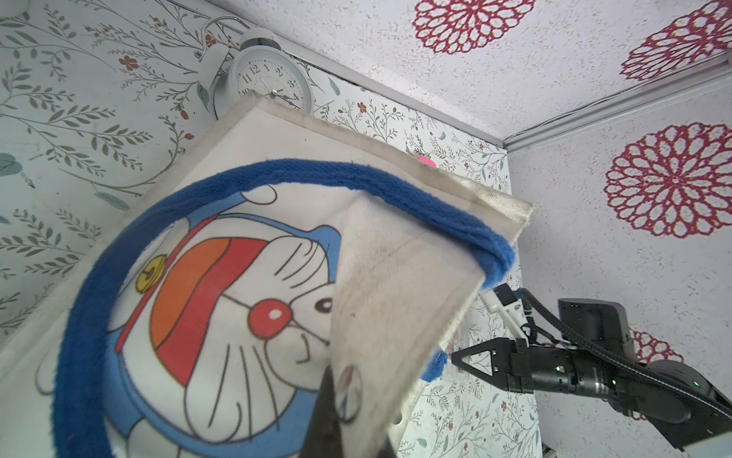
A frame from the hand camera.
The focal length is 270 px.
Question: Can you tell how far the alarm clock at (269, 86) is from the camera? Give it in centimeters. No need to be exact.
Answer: 31 centimeters

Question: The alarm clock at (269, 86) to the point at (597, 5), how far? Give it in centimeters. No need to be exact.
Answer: 48 centimeters

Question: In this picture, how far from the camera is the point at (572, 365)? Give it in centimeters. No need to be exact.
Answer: 38 centimeters

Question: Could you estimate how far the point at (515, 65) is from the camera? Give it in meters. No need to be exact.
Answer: 0.52 meters

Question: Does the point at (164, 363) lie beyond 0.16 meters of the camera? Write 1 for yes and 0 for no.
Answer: 0

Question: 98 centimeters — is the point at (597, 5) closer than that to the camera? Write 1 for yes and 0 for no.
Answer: 1

